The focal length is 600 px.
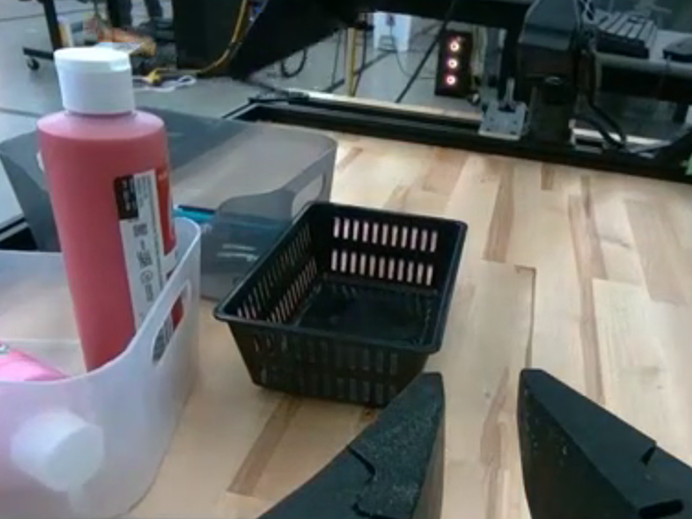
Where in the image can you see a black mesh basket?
(348, 295)

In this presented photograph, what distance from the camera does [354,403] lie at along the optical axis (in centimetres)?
32.2

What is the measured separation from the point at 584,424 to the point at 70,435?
210 mm

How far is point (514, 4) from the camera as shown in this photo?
108.0 cm

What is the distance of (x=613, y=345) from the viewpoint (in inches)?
14.71

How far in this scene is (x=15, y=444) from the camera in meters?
0.233

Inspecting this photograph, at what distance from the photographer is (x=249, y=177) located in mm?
520

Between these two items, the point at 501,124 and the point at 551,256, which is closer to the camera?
the point at 551,256

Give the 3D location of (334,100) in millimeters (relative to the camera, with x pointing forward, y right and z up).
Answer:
(831, -13, 215)

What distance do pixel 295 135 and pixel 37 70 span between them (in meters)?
4.719

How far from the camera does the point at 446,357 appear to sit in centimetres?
36.0

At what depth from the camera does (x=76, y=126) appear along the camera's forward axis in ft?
0.861

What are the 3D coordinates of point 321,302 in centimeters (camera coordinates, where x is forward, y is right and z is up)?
(40.7, -1.5, -3.0)

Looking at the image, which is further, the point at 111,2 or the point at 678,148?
the point at 111,2

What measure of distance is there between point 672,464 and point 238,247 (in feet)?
1.138

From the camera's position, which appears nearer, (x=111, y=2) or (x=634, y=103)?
(x=634, y=103)

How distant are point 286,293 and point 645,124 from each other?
96.0cm

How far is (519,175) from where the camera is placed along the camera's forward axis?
650 mm
